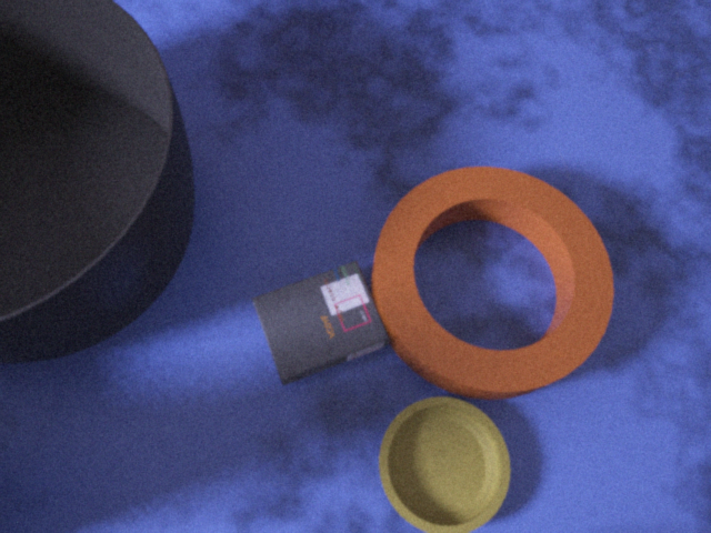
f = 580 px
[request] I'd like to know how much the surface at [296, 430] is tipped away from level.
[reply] 0 deg
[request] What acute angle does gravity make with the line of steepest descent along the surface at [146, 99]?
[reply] 11 deg
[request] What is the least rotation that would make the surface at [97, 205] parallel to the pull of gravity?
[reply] 90 deg
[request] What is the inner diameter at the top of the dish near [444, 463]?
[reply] 50 millimeters
